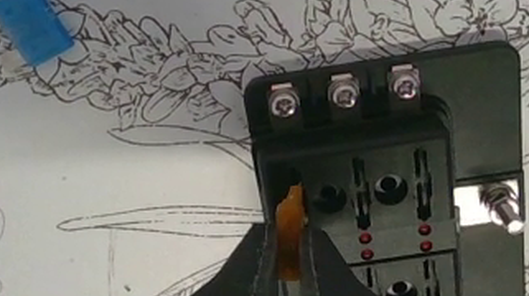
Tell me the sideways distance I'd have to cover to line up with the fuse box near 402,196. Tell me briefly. For the fuse box near 402,196: 3.2 cm right.
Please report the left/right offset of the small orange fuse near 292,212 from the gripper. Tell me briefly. Should be 0.6 cm right.
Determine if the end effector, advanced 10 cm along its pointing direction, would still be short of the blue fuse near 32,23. no
